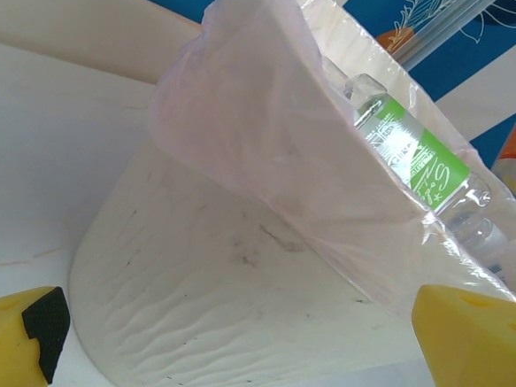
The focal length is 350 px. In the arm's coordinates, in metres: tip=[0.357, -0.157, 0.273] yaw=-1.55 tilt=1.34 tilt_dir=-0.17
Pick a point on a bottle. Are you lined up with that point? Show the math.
Bottle: pixel (426, 166)
Going straight down, the gripper lands: below the image
Gap right in the image ≈ 0.133 m
Gap up in the image ≈ 0.121 m
Image right, in the arm's axes = (cos(yaw), sin(yaw)) = (cos(-1.55), sin(-1.55)) = (0.021, -1.000)
Image up, in the arm's axes = (-sin(yaw), cos(yaw)) = (1.000, 0.021)
Move = gap right · image right + gap up · image up = 0.133 · (0.021, -1.000) + 0.121 · (1.000, 0.021) = (0.124, -0.130) m
Goal = tip + move = (0.357, -0.157) + (0.124, -0.130) = (0.481, -0.287) m
Length of the move = √(0.124² + (-0.130)²) = 0.180 m
Lined up (within 0.02 m)? 0.180 ≥ 0.02, so no
